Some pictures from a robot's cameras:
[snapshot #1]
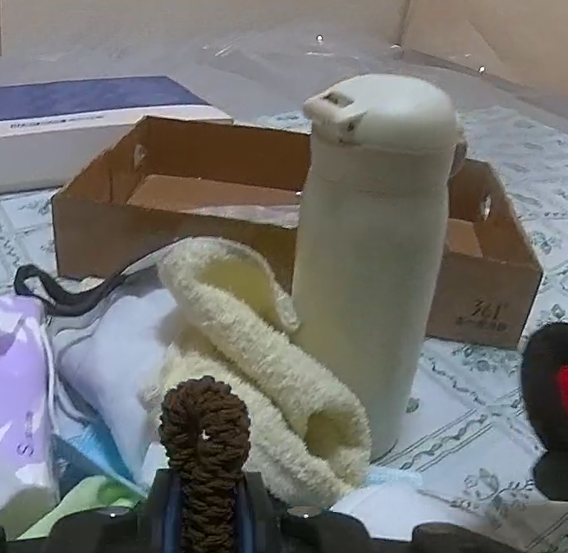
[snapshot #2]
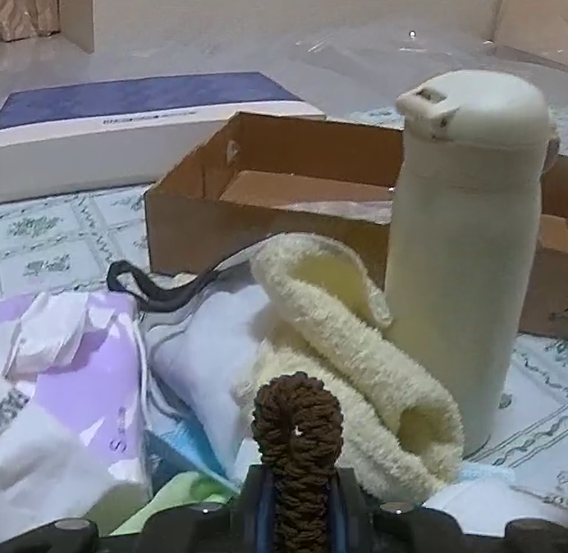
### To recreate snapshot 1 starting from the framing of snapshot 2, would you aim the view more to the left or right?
right

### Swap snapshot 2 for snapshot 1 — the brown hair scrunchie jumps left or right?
left

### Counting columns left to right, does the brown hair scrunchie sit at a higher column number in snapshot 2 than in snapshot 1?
yes

